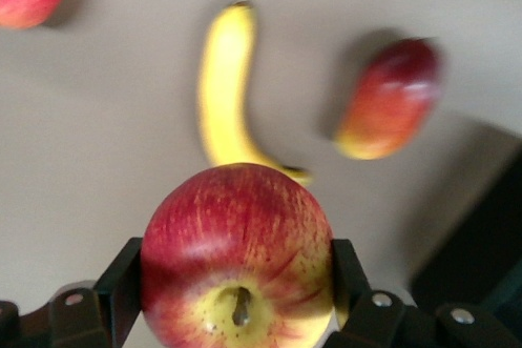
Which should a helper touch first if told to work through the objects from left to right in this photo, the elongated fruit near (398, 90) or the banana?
The banana
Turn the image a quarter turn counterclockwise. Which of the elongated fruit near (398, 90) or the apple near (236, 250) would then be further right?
The apple
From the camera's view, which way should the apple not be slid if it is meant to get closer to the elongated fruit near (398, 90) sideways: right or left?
Left
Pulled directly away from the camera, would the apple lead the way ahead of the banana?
No
